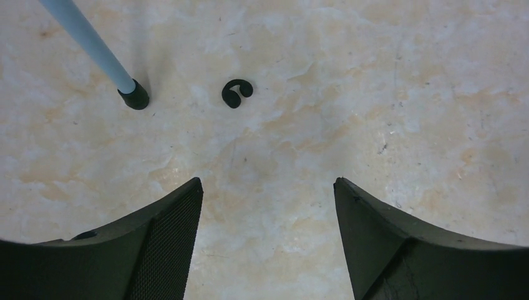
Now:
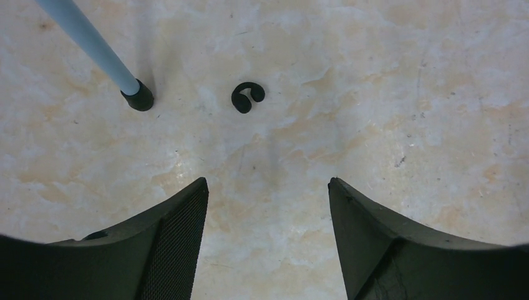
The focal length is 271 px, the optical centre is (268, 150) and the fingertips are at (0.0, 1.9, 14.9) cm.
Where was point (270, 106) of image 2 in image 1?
[258, 101]
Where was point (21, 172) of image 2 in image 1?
[23, 173]
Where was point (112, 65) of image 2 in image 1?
[110, 64]
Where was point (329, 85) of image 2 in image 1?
[313, 80]
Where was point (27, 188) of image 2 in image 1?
[28, 188]
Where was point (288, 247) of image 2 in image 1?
[280, 235]
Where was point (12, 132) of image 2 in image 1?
[14, 134]
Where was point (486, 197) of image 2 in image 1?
[465, 179]
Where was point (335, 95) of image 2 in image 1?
[319, 89]
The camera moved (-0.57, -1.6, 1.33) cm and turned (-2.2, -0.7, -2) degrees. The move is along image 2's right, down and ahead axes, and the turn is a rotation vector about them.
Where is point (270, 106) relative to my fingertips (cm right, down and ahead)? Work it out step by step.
In image 1: (258, 101)
Lens distortion: small
With the camera's turn undone = (258, 101) rotated by (2.2, 0.7, 2) degrees = (263, 90)
Shift in y = 90 - 106 = -16 px
Pixels from centre = 90 - 150 = -60 px
Depth = (focal length · move down - pixels from centre · move ahead) / shift = (271 · (-1.6) - (-60) · 1.33) / (-16) = (-433.6 - (-79.8)) / (-16) = -353.8 / (-16) = 22.1 cm
Right of the camera = (x - centre x) · depth / focal length = (270 - 268) · 22.1 / 271 = 0.2 cm
Down from the camera = (y - centre y) · depth / focal length = (106 - 150) · 22.1 / 271 = -3.6 cm
From the fingertips = (right, down, depth) - fingertips = (0.2, -3.6, 22.1) - (0.0, 1.9, 14.9) = (0.2, -5.5, 7.2) cm
Between the fingers? no
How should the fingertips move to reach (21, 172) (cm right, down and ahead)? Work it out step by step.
In image 1: (23, 173)
Lens distortion: small
With the camera's turn undone = (23, 173) rotated by (2.2, 0.7, 2) degrees = (29, 154)
Shift in y = 154 - 172 = -18 px
Pixels from centre = 154 - 150 = 4 px
Depth = (focal length · move down - pixels from centre · move ahead) / shift = (271 · (-1.6) - 4 · 1.33) / (-18) = (-433.6 - 5.32) / (-18) = -438.92 / (-18) = 24.4 cm
Right of the camera ≈ -22.7 cm
Down from the camera ≈ 2.1 cm
From the fingertips = (right, down, depth) - fingertips = (-22.7, 2.1, 24.4) - (0.0, 1.9, 14.9) = (-22.7, 0.2, 9.5) cm
Between the fingers? no
